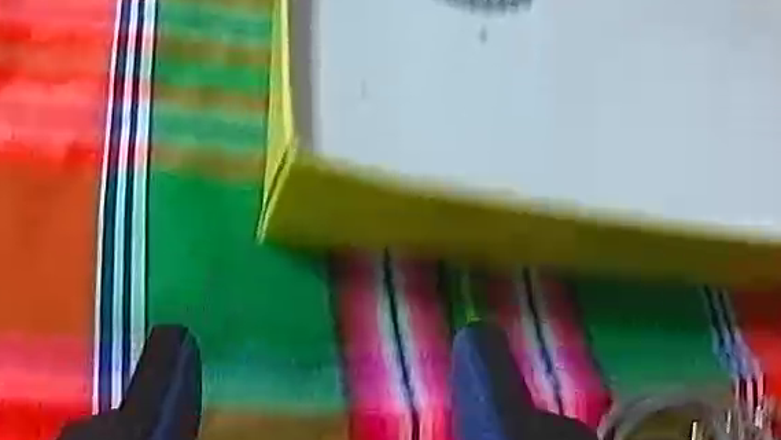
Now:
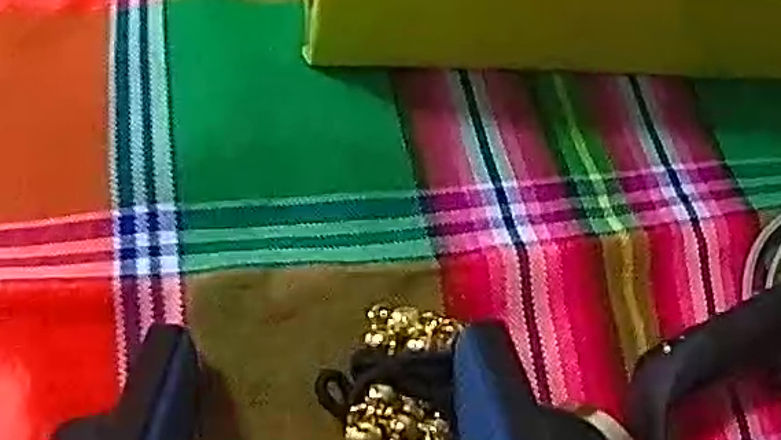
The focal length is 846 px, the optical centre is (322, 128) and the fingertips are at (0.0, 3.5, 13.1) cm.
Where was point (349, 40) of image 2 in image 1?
[297, 228]
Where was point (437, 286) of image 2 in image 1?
[344, 438]
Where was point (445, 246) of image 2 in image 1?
[354, 405]
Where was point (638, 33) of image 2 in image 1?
[537, 238]
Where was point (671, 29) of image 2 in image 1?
[566, 236]
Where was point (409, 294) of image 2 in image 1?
out of view
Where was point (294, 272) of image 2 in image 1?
[231, 413]
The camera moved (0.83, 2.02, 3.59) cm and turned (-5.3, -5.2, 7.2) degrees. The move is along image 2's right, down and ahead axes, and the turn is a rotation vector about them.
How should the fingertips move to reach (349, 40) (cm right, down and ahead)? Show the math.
Same point in image 1: (297, 228)
Lens distortion: small
Without the rotation = (297, 228) rotated by (5.3, 5.2, -7.2) degrees = (381, 147)
Disparity in y = 147 − 40 = 107 px
Pixels from centre = 147 − 128 = 19 px
Depth = (focal length × move down − pixels from centre × move ahead) / disparity = (846 × 2.02 − 19 × 3.59) / 107 = (1708.92 − 68.21) / 107 = 1640.71 / 107 = 15.3 cm
Right of the camera = (x − centre x) × depth / focal length = (349 − 322) × 15.3 / 846 = 0.5 cm
Down from the camera = (y − centre y) × depth / focal length = (40 − 128) × 15.3 / 846 = -1.6 cm
Offset = (right, down, depth) − fingertips = (0.5, -1.6, 15.3) − (0.0, 3.5, 13.1) = (0.5, -5.1, 2.2) cm
Between the fingers? no
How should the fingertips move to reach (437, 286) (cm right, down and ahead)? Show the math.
Same point in image 1: (344, 438)
Lens distortion: too large to triangulate
Depth ≈ 13.7 cm
Right of the camera = (x − centre x) × depth / focal length = (437 − 322) × 13.7 / 846 = 1.9 cm
Down from the camera = (y − centre y) × depth / focal length = (286 − 128) × 13.7 / 846 = 2.6 cm
Offset = (right, down, depth) − fingertips = (1.9, 2.6, 13.7) − (0.0, 3.5, 13.1) = (1.9, -0.9, 0.6) cm
Between the fingers? maybe
